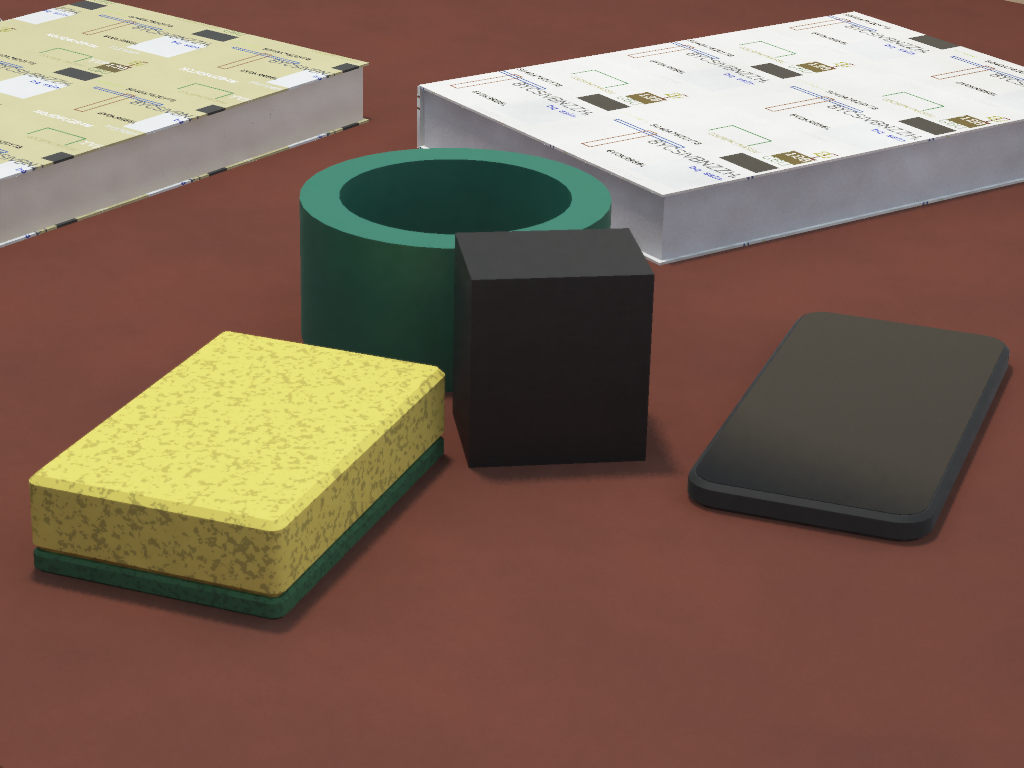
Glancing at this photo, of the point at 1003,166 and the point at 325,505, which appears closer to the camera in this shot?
the point at 325,505

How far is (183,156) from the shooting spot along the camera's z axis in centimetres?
93.9

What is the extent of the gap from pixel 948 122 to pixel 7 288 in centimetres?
37.0

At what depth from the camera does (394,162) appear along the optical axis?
2.686ft

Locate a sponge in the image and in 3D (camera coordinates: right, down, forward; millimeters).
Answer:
(239, 473), at (-72, 24, 638)

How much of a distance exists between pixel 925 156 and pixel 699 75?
0.12 meters

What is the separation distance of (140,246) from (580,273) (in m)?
0.24

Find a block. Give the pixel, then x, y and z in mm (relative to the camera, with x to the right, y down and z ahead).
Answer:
(551, 347), at (11, -11, 698)

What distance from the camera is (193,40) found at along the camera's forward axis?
1039 mm

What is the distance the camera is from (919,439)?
71.6 cm

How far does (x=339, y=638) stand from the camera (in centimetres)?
61.5

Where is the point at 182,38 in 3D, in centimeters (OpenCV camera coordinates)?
(-14.2, -14.9, 104.2)

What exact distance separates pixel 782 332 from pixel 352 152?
0.24 m

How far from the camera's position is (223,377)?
69.7 centimetres

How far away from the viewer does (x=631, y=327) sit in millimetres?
699

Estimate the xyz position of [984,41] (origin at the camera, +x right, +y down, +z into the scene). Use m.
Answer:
(0.228, -0.165, 1.166)

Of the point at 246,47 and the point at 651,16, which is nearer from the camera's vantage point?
the point at 246,47

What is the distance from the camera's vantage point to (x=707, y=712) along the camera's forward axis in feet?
1.92

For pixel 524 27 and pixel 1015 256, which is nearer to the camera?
pixel 1015 256
